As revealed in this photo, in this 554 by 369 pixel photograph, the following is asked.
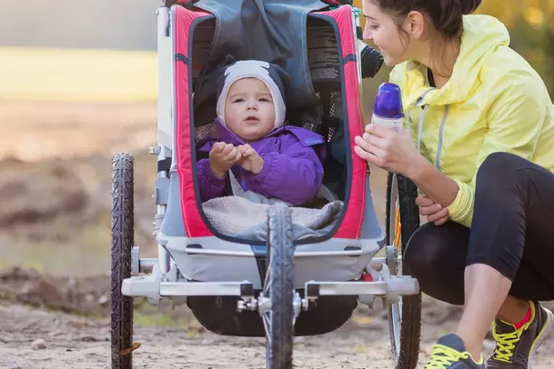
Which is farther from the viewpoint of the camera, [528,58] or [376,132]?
[528,58]

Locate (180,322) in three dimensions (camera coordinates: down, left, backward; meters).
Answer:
(0.77, 0.54, -11.27)

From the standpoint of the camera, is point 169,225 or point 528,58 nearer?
point 169,225

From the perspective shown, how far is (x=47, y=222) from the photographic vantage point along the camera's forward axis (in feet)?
50.5

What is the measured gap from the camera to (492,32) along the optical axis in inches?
250

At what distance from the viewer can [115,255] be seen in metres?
7.04

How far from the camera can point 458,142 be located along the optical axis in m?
6.27

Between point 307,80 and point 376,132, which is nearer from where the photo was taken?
point 376,132

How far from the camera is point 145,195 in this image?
17.2m

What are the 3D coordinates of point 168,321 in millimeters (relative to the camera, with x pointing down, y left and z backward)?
(760, 601, -11235)

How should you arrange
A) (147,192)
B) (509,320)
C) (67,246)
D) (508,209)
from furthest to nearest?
(147,192) → (67,246) → (509,320) → (508,209)

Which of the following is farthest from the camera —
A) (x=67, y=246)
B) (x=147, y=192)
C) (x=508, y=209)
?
(x=147, y=192)

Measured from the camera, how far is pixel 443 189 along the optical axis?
598cm

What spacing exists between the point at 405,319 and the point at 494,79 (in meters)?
1.56

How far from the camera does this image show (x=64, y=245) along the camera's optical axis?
46.7ft

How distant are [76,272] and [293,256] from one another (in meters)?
7.29

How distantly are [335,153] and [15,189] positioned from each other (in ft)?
31.2

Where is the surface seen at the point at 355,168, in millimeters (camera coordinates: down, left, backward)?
(-50, -247, -6391)

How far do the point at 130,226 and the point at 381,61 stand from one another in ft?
3.81

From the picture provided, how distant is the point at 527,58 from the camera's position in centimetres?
1562

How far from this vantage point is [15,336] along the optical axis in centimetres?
949

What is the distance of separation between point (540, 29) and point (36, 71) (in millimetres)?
14696

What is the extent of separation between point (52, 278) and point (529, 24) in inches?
209
